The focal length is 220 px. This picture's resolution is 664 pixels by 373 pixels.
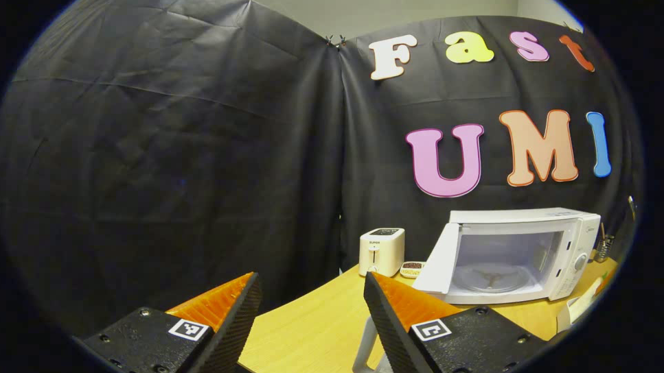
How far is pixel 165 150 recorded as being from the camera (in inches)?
16.06

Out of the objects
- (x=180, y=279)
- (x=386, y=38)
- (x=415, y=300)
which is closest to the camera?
(x=415, y=300)

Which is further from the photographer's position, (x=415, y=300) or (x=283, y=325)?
(x=283, y=325)

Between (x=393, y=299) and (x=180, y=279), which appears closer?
(x=393, y=299)

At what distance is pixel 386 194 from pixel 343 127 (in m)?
0.406

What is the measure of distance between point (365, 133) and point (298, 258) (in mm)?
665

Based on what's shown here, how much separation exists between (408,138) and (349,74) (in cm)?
53.4

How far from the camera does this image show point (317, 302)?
1.595 ft

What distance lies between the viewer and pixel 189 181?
1.511 ft

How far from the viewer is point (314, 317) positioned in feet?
1.328

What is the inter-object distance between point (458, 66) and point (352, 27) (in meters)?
0.795

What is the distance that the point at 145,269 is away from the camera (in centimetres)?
34.7

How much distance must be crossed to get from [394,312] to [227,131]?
608 mm

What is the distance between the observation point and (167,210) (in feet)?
1.357

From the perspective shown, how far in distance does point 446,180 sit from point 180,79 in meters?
0.947

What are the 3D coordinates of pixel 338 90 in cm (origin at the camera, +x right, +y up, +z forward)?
(4.0, 53.9, 99.8)

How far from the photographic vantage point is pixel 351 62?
102.7 centimetres

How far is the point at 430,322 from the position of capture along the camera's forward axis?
0.231ft

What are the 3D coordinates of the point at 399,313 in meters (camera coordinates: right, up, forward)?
(0.036, -0.072, 0.090)

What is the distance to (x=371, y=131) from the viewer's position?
94.3cm

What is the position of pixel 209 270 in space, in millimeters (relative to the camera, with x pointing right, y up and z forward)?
(-322, -262, 482)

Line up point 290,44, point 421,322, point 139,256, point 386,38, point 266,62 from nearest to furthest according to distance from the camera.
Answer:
point 421,322
point 139,256
point 266,62
point 290,44
point 386,38

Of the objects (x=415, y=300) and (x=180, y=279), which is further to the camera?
(x=180, y=279)
